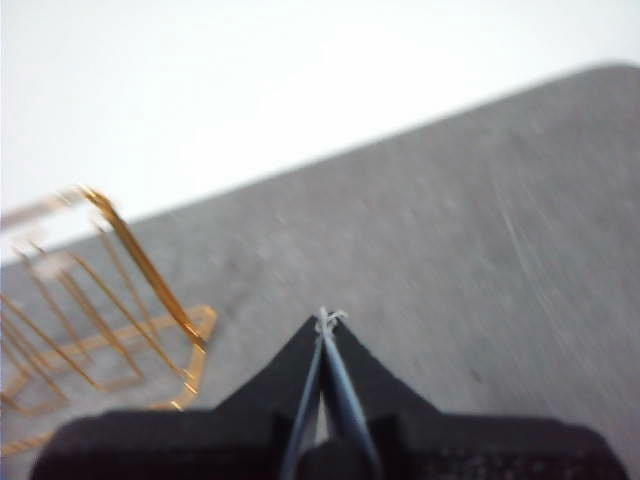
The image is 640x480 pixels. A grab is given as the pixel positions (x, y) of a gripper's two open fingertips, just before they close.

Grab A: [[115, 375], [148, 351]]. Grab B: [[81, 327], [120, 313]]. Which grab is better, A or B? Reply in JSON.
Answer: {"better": "B", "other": "off_balance"}

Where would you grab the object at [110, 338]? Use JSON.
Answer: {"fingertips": [[99, 345], [122, 329]]}

